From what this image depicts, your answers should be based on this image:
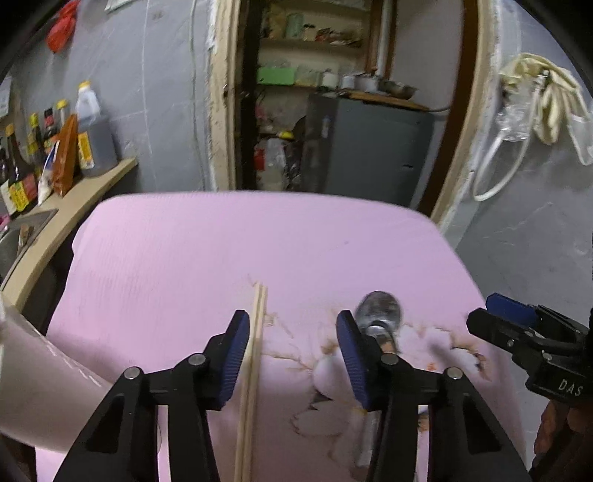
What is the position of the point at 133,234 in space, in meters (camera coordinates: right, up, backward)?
(-0.169, 0.025, -0.198)

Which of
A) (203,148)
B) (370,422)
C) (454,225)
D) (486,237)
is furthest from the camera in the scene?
(454,225)

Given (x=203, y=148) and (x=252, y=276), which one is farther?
(x=203, y=148)

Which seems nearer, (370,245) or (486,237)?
(370,245)

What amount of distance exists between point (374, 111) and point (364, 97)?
0.233ft

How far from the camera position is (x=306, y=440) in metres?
0.115

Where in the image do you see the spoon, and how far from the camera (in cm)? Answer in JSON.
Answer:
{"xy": [380, 310], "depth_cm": 17.6}

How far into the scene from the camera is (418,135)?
798 mm

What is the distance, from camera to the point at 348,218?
0.880 ft

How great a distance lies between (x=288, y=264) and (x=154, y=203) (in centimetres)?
16.9

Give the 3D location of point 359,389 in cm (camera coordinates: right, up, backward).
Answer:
(2.4, -4.8, -7.1)

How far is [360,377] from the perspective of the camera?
0.073m

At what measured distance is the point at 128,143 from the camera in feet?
1.353

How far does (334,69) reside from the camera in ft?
4.151

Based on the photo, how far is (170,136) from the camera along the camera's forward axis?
16.88 inches

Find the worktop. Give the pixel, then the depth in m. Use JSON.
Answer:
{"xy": [185, 260], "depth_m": 0.204}

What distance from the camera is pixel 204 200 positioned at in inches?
9.65

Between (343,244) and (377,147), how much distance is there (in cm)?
79.8

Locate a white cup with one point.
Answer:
[33,375]

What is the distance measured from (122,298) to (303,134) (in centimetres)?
138.1
